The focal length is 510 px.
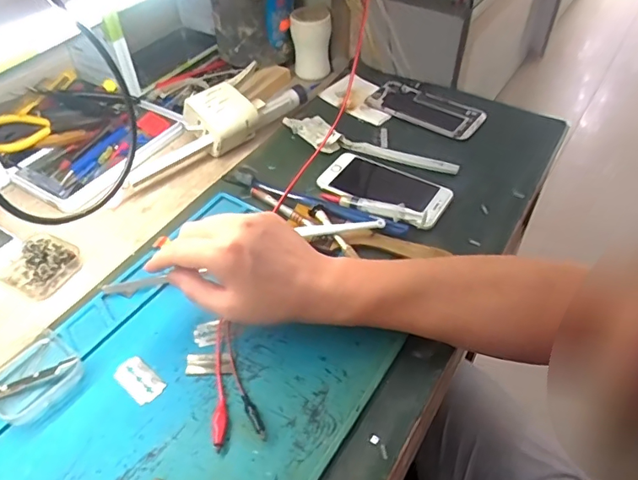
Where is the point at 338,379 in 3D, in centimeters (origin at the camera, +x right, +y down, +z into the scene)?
(1.5, 10.7, 39.2)

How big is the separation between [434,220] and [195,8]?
20.32 inches

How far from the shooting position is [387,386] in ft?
1.27

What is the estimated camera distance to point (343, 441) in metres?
0.36

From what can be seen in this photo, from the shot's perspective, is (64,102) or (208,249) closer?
(208,249)

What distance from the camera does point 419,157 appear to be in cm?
57.3

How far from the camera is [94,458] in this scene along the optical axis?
0.35m

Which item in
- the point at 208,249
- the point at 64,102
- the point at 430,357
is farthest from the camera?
the point at 64,102

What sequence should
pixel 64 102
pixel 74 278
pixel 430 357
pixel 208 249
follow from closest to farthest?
pixel 208 249, pixel 430 357, pixel 74 278, pixel 64 102

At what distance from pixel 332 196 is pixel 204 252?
0.21m

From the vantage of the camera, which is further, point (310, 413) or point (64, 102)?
point (64, 102)

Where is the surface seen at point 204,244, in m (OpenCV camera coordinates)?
(-0.083, 0.003, 0.367)

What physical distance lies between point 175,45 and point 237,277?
24.38 inches

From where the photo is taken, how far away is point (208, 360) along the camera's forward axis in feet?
1.33

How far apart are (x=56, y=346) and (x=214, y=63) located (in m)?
0.47

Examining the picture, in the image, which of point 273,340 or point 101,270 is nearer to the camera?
point 273,340

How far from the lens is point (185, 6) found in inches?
30.29

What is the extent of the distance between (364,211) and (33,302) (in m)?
0.32

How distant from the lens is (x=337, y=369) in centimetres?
39.7

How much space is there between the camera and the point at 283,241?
38.2 centimetres

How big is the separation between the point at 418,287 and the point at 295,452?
0.15 m

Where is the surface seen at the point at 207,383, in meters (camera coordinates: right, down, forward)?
(-0.086, 0.110, 0.392)

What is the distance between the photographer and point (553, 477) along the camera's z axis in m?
0.55
